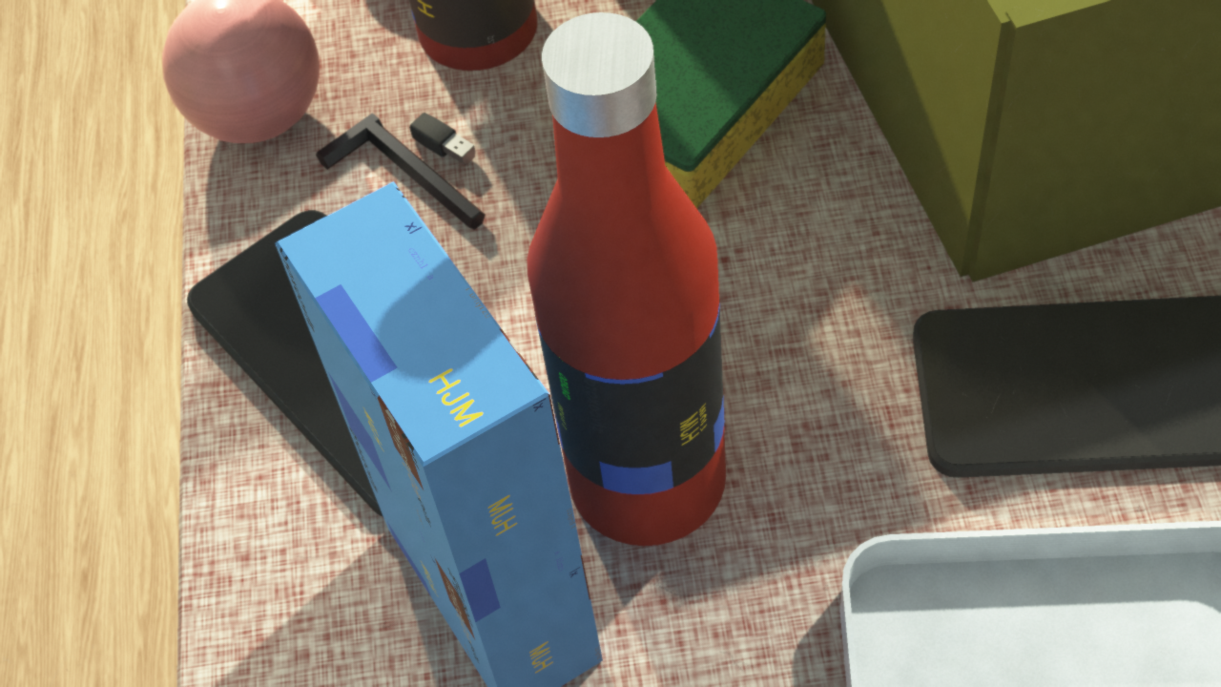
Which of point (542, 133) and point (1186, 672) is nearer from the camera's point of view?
point (1186, 672)

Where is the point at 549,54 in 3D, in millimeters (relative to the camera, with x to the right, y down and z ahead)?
(-16, -78, 458)

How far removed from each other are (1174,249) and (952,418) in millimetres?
127

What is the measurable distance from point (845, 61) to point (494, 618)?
0.336 metres

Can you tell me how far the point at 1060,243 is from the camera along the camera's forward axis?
26.89 inches

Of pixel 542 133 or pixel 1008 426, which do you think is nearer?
pixel 1008 426

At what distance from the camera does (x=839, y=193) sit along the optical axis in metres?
0.717

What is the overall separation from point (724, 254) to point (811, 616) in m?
0.165

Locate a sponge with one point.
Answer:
(726, 77)

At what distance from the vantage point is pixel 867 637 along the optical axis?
0.602 m

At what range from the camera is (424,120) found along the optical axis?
743 millimetres

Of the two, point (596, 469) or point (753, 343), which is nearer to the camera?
point (596, 469)

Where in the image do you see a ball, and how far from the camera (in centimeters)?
(240, 68), 70.6 centimeters

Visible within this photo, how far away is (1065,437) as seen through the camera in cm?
63.4

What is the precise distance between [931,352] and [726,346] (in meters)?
0.080

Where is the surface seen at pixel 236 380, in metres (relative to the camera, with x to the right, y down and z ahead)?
(-0.151, 0.015, 0.687)

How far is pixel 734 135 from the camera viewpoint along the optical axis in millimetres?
711

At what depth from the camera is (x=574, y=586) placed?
1.808ft

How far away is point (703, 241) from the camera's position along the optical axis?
0.522 metres
